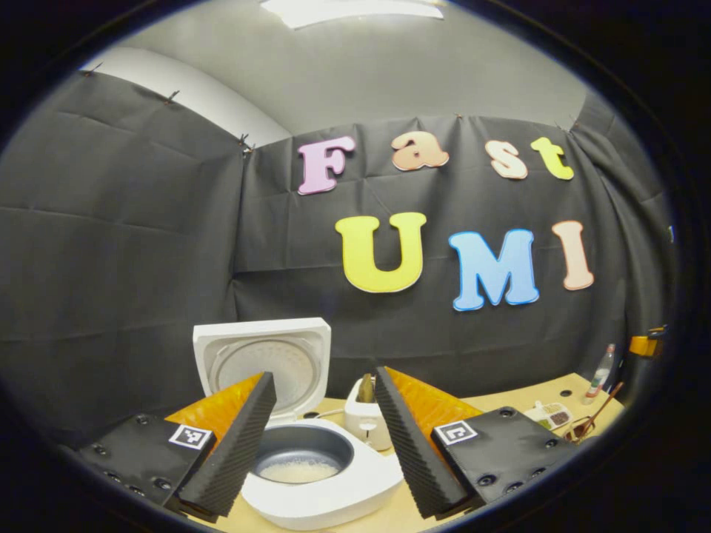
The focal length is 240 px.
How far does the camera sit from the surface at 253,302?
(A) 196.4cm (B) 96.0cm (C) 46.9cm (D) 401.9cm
(B) 96.0cm
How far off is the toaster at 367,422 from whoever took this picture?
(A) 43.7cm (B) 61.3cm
(A) 43.7cm
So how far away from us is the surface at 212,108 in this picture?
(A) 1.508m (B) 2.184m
(A) 1.508m
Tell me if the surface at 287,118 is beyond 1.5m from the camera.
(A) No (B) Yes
(B) Yes
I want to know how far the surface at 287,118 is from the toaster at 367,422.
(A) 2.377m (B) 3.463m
(B) 3.463m
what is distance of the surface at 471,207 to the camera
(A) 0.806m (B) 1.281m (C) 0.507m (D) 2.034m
(A) 0.806m
